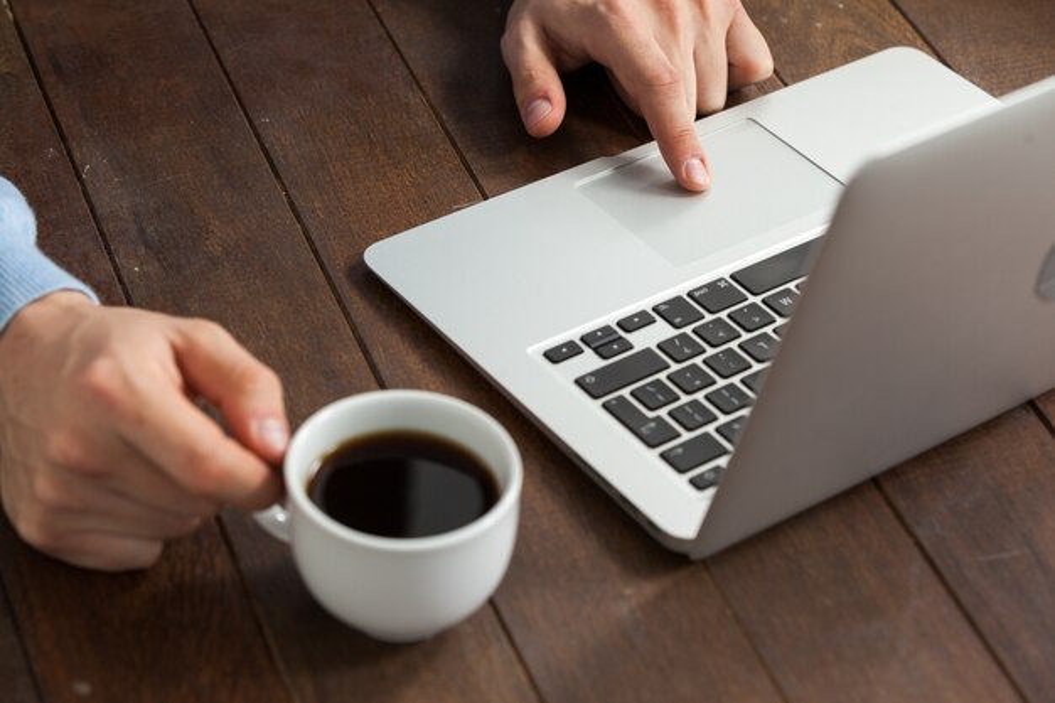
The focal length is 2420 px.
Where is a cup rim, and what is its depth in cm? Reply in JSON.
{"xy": [407, 542], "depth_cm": 85.6}
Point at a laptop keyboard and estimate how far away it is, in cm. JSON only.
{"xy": [691, 361], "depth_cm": 101.4}
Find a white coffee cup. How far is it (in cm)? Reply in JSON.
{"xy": [398, 563], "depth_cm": 86.0}
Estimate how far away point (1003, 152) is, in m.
0.878
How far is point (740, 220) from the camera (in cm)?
110.1
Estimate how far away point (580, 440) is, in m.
0.983
